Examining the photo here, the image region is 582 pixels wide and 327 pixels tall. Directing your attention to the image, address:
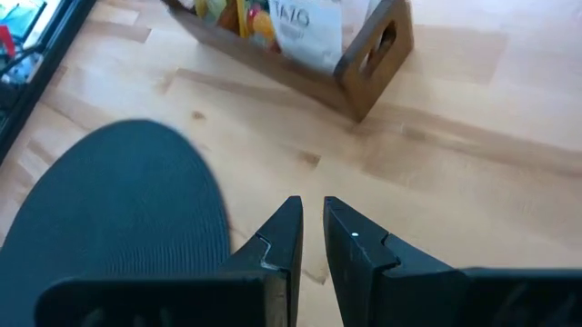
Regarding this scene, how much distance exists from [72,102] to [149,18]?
0.17m

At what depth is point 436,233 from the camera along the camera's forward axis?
7.54 inches

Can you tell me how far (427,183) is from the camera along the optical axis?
0.20m

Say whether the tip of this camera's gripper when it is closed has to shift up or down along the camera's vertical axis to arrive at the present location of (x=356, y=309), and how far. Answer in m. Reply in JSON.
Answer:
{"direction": "down", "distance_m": 0.019}

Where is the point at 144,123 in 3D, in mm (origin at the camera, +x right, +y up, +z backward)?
(-174, 45, -352)

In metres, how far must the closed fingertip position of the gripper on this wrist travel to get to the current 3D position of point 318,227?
0.12

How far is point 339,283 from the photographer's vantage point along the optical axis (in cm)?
8.6

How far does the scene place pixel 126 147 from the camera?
1.150 feet

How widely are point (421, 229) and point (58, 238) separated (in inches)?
15.88

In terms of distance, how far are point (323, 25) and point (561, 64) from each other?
0.16 meters

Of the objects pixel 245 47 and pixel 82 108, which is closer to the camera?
pixel 245 47

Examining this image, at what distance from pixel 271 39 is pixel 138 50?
25.9 cm

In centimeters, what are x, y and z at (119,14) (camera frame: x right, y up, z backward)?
(-27.0, 23.3, -46.4)

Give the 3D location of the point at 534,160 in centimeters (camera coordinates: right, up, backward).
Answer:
(15.2, 0.1, -18.1)

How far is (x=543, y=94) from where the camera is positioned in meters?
0.19

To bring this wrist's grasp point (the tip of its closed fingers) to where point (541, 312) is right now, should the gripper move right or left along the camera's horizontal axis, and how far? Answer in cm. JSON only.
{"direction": "right", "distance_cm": 2.0}

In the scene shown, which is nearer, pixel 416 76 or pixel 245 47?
pixel 416 76

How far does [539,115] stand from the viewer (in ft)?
0.61

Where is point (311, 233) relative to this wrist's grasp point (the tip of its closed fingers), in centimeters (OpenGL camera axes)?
(0.6, -3.7, -11.8)

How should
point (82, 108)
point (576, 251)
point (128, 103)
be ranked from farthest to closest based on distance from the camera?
1. point (82, 108)
2. point (128, 103)
3. point (576, 251)

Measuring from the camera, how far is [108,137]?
1.225ft

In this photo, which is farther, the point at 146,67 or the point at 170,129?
the point at 146,67

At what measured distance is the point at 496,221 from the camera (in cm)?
18.0

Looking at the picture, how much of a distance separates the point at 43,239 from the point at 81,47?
31.3cm

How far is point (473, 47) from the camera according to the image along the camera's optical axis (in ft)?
0.71

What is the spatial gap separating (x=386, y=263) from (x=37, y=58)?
648 mm

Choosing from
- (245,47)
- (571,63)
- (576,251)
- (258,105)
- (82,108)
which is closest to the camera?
(576,251)
